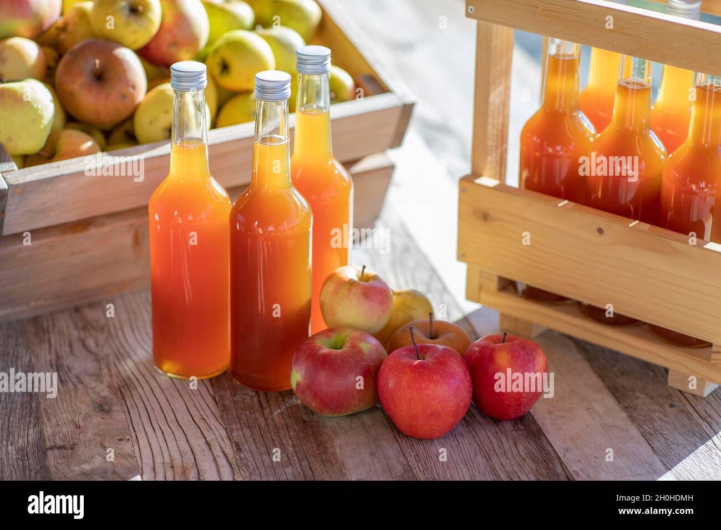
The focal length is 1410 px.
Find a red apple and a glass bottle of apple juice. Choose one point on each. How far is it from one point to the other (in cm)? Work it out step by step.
Red apple: at (425, 390), depth ≈ 117.9 cm
Glass bottle of apple juice: at (269, 251), depth ≈ 121.6 cm
Difference across the image ≈ 17.6 cm
Depth difference = 121.6 - 117.9 = 3.7 cm
Straight-line distance = √(difference across the image² + depth difference²) = √(17.6² + 3.7²) = 18.0 cm
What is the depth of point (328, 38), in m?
1.625
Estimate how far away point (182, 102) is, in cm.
117.9
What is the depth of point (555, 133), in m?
1.288
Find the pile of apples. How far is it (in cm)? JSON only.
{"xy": [405, 359], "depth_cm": 119.4}
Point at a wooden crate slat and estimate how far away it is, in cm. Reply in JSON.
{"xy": [491, 98], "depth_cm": 130.5}
